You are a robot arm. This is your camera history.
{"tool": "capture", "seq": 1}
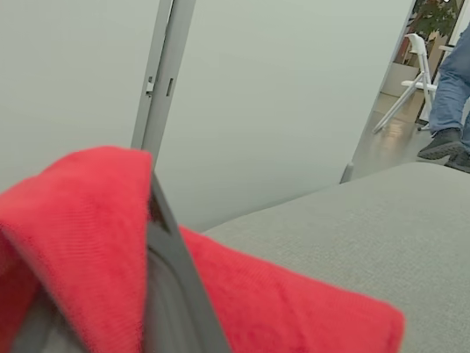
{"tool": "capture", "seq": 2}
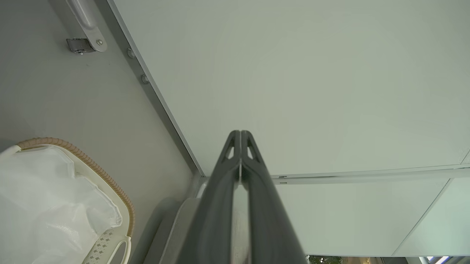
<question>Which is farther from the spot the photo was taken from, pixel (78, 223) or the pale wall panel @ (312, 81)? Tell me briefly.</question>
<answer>The pale wall panel @ (312, 81) is farther.</answer>
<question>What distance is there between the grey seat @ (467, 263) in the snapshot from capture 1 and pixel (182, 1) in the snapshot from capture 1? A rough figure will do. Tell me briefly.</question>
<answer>It comes to 23 inches.</answer>
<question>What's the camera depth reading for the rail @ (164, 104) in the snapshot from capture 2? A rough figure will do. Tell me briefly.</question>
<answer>28 inches, roughly.</answer>
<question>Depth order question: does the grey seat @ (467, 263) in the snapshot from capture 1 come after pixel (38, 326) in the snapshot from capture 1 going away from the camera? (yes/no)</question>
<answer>yes</answer>
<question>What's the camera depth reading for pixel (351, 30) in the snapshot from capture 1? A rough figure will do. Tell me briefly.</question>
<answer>About 48 inches from the camera.</answer>
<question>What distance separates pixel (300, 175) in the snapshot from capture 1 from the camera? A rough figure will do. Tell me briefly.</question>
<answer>Approximately 54 inches.</answer>
